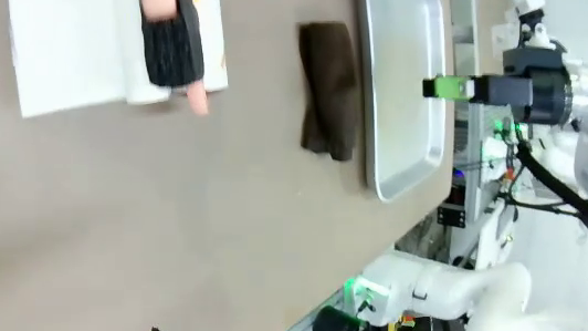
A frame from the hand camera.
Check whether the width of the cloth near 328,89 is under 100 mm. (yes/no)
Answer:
Yes
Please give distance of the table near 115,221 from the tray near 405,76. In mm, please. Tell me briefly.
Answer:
Straight line: 536 mm.
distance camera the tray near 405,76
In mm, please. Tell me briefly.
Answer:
Roughly 623 mm.
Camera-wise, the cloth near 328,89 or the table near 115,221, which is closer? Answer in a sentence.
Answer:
The table sits closer.
